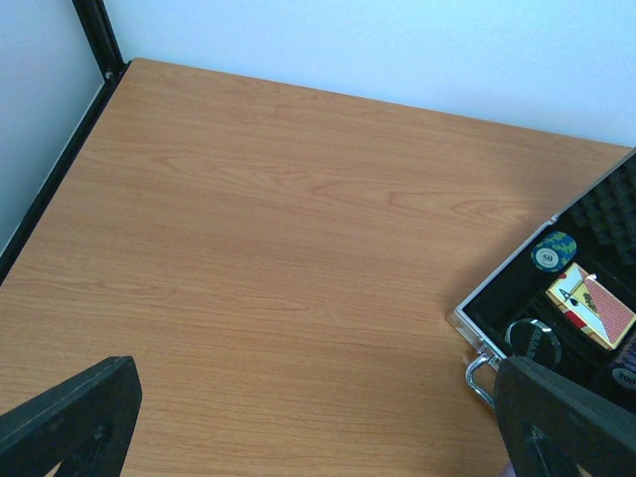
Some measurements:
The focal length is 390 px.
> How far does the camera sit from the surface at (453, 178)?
0.570 m
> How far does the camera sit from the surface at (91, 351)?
0.384 m
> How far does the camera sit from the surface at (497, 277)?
0.462 m
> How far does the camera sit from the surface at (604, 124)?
0.639 m
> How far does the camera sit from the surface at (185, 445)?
0.354 m
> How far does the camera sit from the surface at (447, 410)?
0.402 m
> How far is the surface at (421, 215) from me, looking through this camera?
0.527 m
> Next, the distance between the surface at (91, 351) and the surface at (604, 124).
0.809 m
